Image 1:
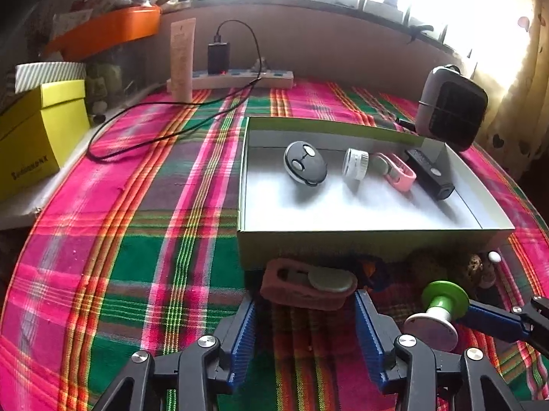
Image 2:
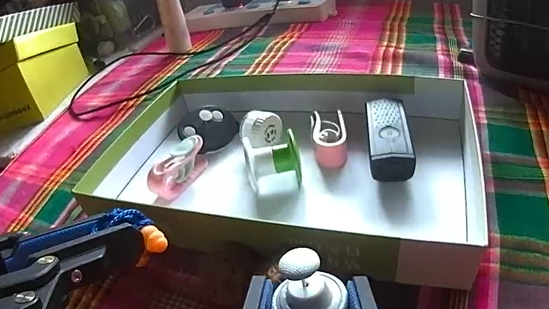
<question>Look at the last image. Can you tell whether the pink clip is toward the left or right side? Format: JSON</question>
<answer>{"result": "left"}</answer>
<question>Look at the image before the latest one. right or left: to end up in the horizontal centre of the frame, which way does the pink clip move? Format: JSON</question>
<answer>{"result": "left"}</answer>
